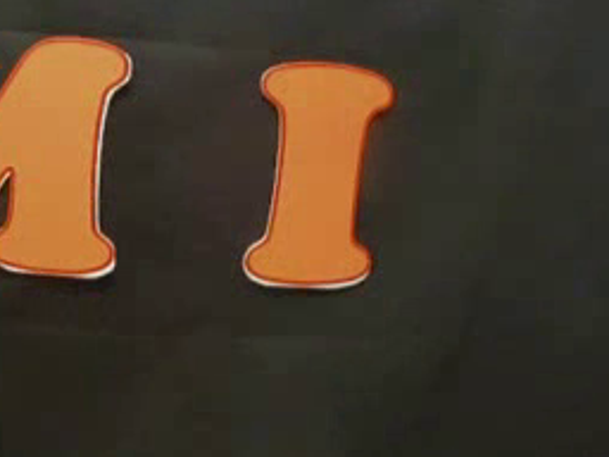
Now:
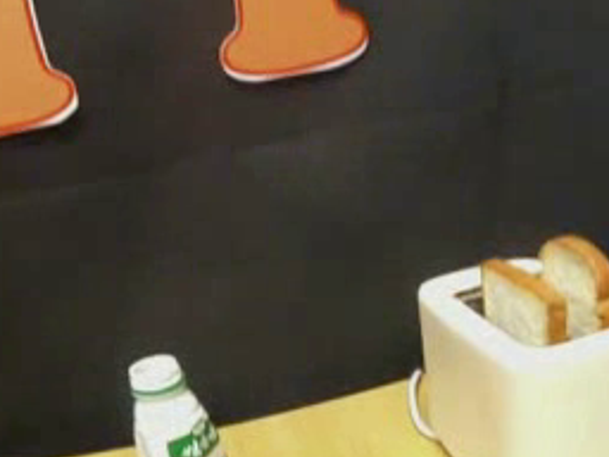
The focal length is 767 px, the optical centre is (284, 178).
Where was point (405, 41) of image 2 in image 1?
[399, 280]
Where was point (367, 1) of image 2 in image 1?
[379, 239]
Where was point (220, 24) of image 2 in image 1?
[251, 230]
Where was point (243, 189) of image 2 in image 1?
[227, 364]
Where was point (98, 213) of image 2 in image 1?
[102, 356]
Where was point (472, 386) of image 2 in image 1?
out of view
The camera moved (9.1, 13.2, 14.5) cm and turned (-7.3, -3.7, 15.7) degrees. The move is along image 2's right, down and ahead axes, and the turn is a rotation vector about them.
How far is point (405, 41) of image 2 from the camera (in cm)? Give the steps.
In image 1: (399, 280)
Lens distortion: too large to triangulate
Depth by eye ≈ 82.4 cm
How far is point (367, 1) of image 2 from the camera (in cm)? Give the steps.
In image 1: (379, 239)
Lens distortion: too large to triangulate
Depth by eye ≈ 81.2 cm
